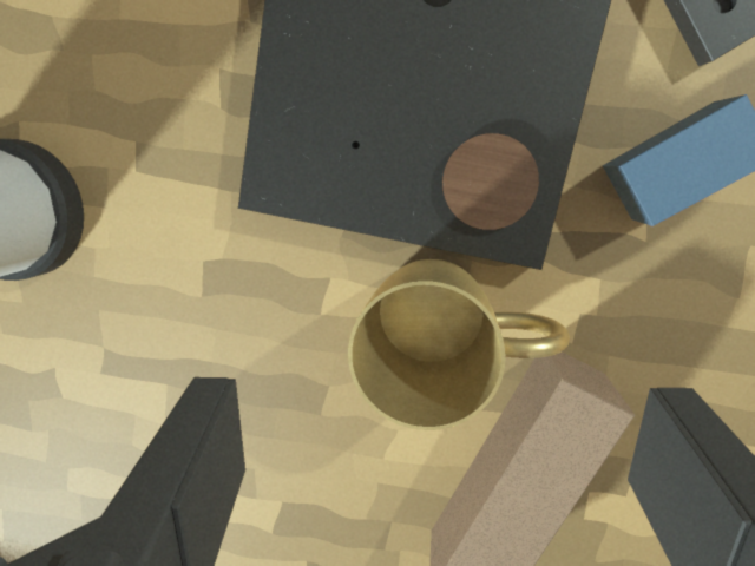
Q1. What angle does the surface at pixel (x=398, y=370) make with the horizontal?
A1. 86°

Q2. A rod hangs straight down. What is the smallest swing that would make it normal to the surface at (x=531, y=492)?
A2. 0°

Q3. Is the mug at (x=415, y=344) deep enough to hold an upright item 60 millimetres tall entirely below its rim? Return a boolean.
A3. true

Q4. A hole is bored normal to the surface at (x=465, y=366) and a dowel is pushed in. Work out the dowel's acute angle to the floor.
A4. 4°

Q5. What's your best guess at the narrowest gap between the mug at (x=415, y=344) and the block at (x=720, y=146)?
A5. 69 millimetres

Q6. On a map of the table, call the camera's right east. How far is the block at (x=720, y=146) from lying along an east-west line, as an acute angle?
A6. 31°

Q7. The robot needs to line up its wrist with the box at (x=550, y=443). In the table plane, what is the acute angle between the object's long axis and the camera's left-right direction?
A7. 64°

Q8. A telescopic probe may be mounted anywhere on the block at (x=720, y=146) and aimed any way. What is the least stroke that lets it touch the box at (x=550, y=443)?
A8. 88 millimetres

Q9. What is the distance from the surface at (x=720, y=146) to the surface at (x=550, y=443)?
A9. 173 millimetres

